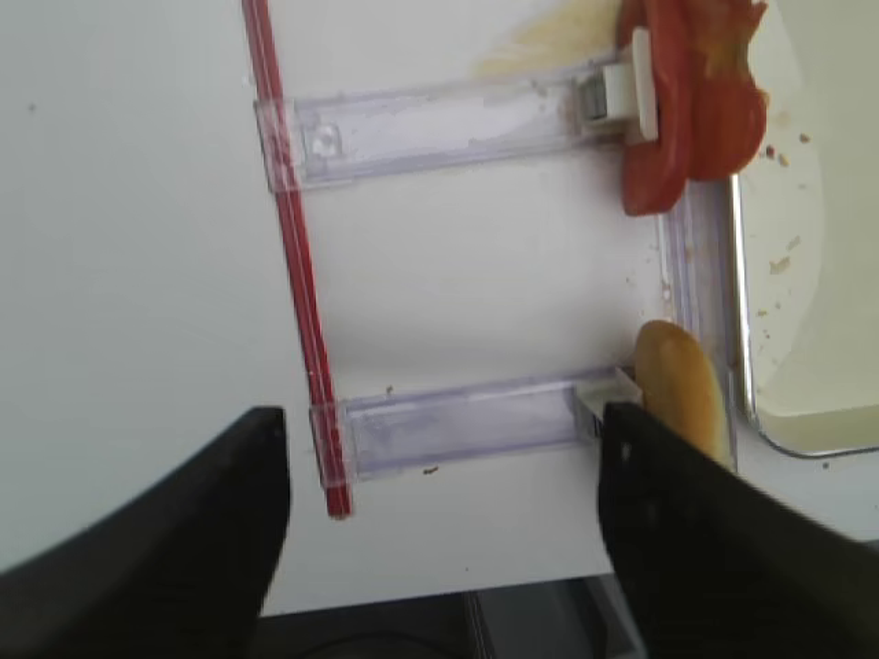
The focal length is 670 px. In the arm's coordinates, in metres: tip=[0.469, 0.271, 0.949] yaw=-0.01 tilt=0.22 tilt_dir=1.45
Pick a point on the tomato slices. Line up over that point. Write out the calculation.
Tomato slices: pixel (688, 110)
Going straight down, the gripper lands at: (429, 296)
Error right in the picture ≈ 0.092 m
Error up in the picture ≈ 0.075 m
Picture right, in the arm's axes = (cos(yaw), sin(yaw)) = (cos(-0.01), sin(-0.01)) = (1.000, -0.010)
Picture up, in the arm's axes = (-sin(yaw), cos(yaw)) = (0.010, 1.000)
Move = error right × picture right + error up × picture up = 0.092 × (1.000, -0.010) + 0.075 × (0.010, 1.000) = (0.093, 0.074) m
New position = tip + move = (0.469, 0.271) + (0.093, 0.074) = (0.562, 0.345) m
Length of the move = √(0.093² + 0.074²) = 0.119 m
Lined up before moving (within 0.02 m)? 0.119 ≥ 0.02, so no
